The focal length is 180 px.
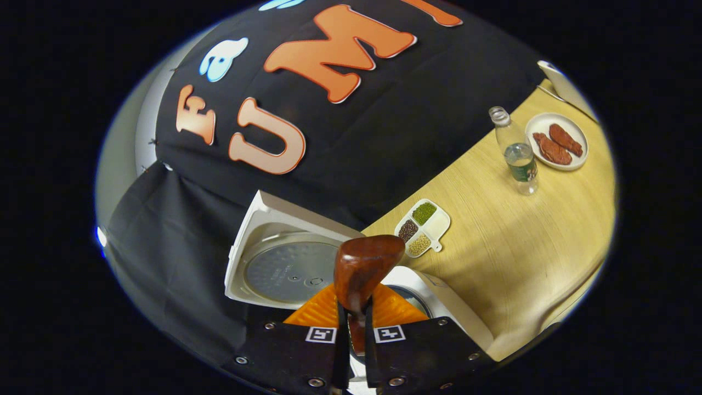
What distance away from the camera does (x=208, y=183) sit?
710mm

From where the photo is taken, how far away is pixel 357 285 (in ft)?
0.267

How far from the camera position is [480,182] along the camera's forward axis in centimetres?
38.6

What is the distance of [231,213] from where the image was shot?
75.9 centimetres

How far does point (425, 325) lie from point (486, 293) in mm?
317

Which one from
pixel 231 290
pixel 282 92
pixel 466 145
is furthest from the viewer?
pixel 466 145

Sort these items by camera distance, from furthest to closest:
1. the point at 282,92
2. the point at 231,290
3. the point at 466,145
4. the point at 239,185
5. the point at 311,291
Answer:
1. the point at 239,185
2. the point at 466,145
3. the point at 282,92
4. the point at 311,291
5. the point at 231,290

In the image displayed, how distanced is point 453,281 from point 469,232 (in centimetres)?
13.8

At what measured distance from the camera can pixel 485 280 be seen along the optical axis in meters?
0.249

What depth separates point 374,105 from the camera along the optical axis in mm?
461

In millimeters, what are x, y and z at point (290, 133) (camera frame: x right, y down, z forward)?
(-212, -265, 541)

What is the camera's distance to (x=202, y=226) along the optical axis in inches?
23.38

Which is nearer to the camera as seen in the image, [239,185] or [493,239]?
[493,239]

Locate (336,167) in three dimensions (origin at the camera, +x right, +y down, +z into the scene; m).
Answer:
(-0.060, -0.145, 0.661)

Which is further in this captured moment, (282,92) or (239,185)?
(239,185)

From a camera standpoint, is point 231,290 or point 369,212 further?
point 369,212

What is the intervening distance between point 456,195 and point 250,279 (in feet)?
1.747

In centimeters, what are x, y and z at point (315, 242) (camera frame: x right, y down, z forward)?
(-4.5, 5.8, 20.9)

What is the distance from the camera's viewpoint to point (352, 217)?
91.0cm

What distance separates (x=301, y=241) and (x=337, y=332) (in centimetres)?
15.2

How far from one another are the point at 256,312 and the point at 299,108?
0.853m

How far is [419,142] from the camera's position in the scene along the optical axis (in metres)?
0.551

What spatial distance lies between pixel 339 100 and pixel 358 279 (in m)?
0.537
